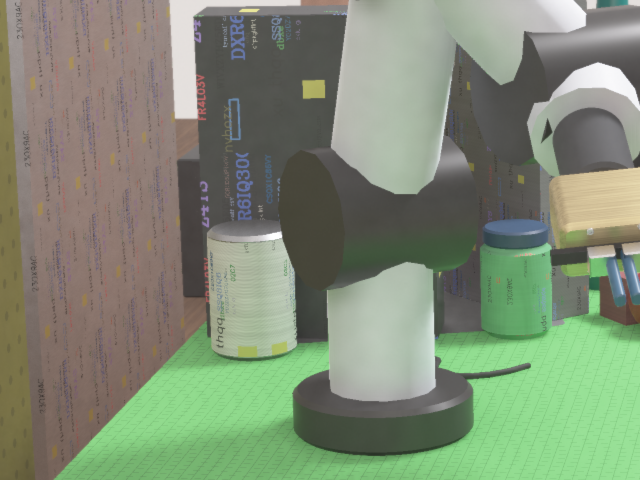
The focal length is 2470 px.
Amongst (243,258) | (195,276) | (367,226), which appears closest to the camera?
(367,226)

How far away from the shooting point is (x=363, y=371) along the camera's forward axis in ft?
6.120

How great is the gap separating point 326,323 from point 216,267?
0.417 ft

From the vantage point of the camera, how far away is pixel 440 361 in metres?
2.084

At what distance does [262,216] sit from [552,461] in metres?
0.443

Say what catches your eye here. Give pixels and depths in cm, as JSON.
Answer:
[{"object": "jar", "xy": [516, 279], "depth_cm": 213.6}]

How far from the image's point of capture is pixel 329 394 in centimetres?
189.0

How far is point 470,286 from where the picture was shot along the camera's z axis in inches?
90.17

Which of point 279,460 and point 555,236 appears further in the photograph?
point 279,460

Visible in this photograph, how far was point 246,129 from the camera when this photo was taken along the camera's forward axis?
2.146 meters

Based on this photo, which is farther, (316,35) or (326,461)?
(316,35)

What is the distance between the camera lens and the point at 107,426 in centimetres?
194.6

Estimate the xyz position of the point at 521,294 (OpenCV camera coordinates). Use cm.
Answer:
(17.5, 4.7, 213.9)

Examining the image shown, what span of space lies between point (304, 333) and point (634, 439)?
40.5 cm

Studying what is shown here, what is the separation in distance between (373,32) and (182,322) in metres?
2.265

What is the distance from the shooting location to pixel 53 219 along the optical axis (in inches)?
131.43

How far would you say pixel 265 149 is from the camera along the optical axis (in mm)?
2147

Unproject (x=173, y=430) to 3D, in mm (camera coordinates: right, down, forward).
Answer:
(-115, 149, 1930)
